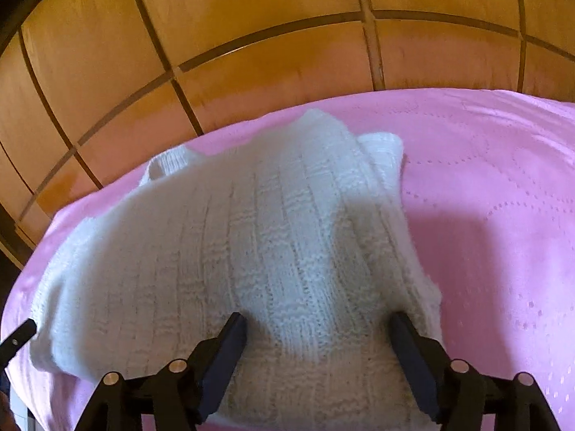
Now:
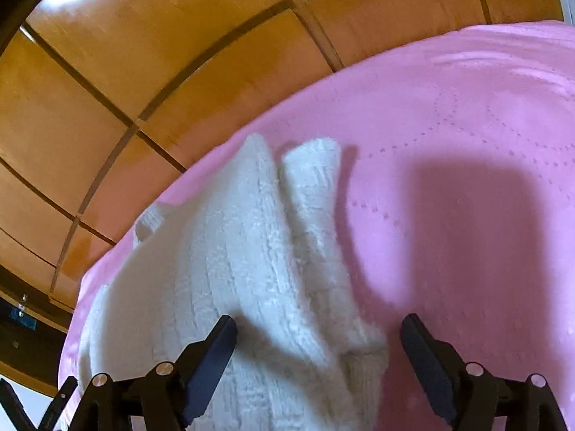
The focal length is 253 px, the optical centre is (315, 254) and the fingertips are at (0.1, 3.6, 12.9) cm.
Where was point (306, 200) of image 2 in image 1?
[385, 177]
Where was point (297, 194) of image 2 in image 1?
[379, 169]
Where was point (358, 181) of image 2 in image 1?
[411, 177]
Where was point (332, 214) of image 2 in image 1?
[399, 195]
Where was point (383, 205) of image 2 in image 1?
[433, 199]
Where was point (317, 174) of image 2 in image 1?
[391, 159]
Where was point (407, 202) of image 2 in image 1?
[452, 202]
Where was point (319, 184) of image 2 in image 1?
[393, 168]
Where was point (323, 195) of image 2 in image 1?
[395, 177]
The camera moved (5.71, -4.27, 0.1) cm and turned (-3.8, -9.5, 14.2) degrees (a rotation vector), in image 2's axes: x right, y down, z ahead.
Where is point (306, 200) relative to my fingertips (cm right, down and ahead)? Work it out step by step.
Same point in image 1: (385, 177)
Lens distortion: small
Corrected for the turn = (385, 177) rotated by (3.8, 9.5, -14.2) degrees = (409, 132)
Disparity in x = 409 - 306 = 103 px
Pixels from centre = 409 - 315 = 94 px
Depth = (focal length * move right - pixels from centre * move ahead) / disparity = (253 * 5.71 - 94 * 0.1) / 103 = (1444.63 - 9.4) / 103 = 1435.23 / 103 = 13.9 cm
Right of the camera = (x - centre x) * depth / focal length = (306 - 315) * 13.9 / 253 = -0.5 cm
Down from the camera = (y - centre y) * depth / focal length = (200 - 254) * 13.9 / 253 = -3.0 cm
From the fingertips = (right, down, depth) - fingertips = (-0.5, -3.0, 13.9) - (0.1, 3.6, 12.9) = (-0.6, -6.6, 1.0) cm
If I closed now, would that point be between the fingertips? no
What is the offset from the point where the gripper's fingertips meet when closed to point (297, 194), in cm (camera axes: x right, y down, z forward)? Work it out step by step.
Same point in image 1: (379, 169)
Lens distortion: small
Corrected for the turn = (379, 169) rotated by (3.8, 9.5, -14.2) degrees = (401, 125)
Disparity in x = 401 - 297 = 104 px
Pixels from centre = 401 - 315 = 86 px
Depth = (focal length * move right - pixels from centre * move ahead) / disparity = (253 * 5.71 - 86 * 0.1) / 104 = (1444.63 - 8.6) / 104 = 1436.03 / 104 = 13.8 cm
Right of the camera = (x - centre x) * depth / focal length = (297 - 315) * 13.8 / 253 = -1.0 cm
Down from the camera = (y - centre y) * depth / focal length = (194 - 254) * 13.8 / 253 = -3.3 cm
From the fingertips = (right, down, depth) - fingertips = (-1.0, -3.3, 13.8) - (0.1, 3.6, 12.9) = (-1.1, -6.9, 0.9) cm
If I closed now, would that point be between the fingertips? no
